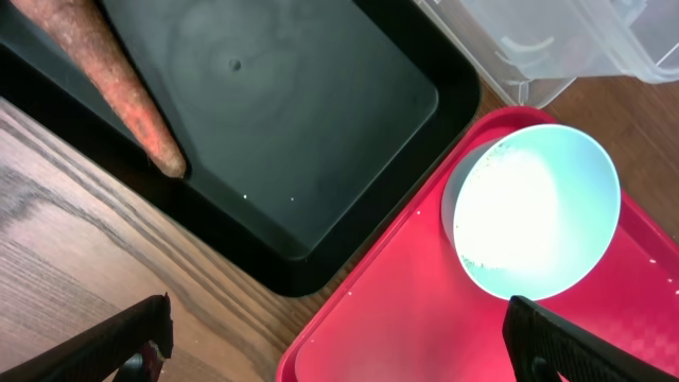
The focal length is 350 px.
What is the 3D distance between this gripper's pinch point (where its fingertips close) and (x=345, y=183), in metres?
0.159

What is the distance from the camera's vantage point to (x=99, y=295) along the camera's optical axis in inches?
9.54

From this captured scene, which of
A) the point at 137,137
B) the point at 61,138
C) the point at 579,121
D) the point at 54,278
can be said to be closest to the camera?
the point at 61,138

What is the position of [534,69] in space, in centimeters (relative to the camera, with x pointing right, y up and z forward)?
(13.9, 8.8, 24.4)

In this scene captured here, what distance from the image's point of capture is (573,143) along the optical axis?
22.5cm

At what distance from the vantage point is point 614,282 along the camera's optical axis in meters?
0.298

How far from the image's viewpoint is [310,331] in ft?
0.845

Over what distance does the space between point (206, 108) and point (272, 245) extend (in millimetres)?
104

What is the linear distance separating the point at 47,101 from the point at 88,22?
53 millimetres

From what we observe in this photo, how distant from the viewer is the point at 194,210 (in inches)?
8.82

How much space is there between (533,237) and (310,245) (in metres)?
0.173

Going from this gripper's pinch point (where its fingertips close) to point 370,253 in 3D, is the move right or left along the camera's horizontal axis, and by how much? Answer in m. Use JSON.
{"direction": "right", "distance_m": 0.022}

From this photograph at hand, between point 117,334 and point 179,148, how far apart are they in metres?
0.176

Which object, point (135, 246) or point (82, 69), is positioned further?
point (135, 246)

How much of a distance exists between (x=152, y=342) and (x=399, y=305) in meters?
0.216

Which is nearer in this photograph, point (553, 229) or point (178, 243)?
point (178, 243)

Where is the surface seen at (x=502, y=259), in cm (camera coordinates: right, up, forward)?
(12.4, -5.1, 26.3)

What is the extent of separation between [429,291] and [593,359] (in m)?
0.218

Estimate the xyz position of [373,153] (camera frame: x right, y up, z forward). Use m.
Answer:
(0.024, 0.028, 0.247)

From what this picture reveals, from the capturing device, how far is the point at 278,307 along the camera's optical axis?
0.862 feet

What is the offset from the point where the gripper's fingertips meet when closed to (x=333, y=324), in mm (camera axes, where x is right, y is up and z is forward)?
(-4, -69, 173)

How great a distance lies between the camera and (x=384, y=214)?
227 mm

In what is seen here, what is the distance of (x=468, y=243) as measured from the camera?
253mm

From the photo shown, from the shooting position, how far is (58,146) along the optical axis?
0.720 ft

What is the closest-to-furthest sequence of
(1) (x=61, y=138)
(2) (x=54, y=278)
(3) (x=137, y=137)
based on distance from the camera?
(1) (x=61, y=138)
(3) (x=137, y=137)
(2) (x=54, y=278)

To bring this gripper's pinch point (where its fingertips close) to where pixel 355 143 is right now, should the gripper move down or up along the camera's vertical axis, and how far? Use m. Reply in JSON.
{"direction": "up", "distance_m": 0.068}

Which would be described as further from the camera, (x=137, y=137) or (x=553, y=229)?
(x=553, y=229)
